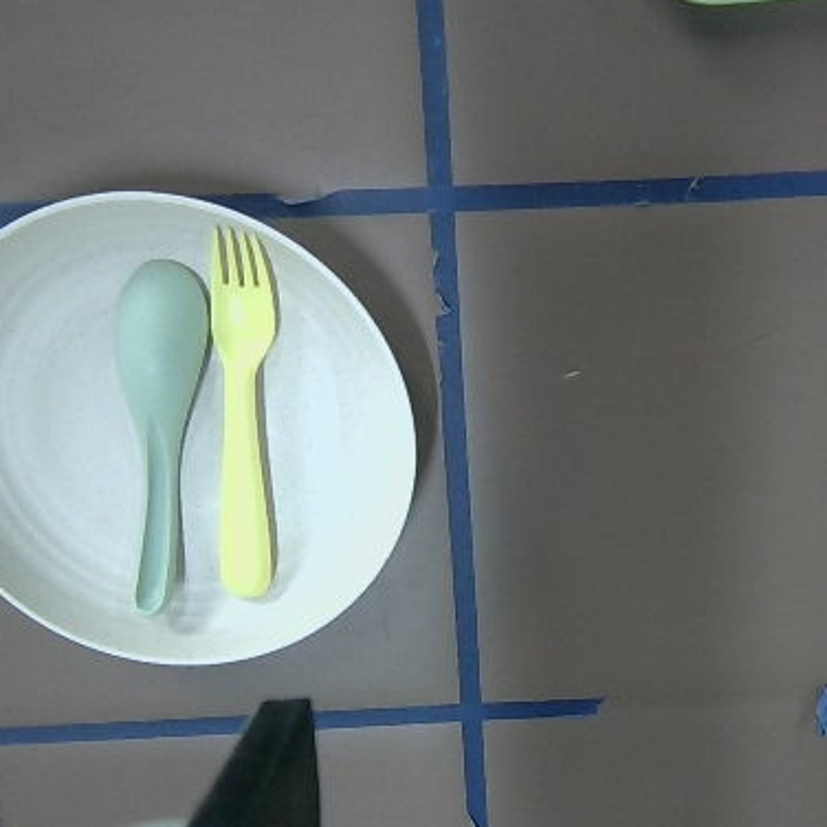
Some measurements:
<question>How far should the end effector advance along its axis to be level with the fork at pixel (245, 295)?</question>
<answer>Approx. 256 millimeters.</answer>
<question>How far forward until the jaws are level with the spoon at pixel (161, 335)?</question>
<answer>Approx. 261 millimeters.</answer>
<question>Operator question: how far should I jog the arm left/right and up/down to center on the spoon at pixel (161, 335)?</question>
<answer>172 millimeters left, 39 millimeters up.</answer>
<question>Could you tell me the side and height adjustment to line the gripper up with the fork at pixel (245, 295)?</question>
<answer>136 millimeters left, 55 millimeters up.</answer>
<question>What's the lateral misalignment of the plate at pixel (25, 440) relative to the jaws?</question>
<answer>238 millimeters left.</answer>
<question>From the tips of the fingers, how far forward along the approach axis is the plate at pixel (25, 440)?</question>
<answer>Approx. 273 millimeters.</answer>
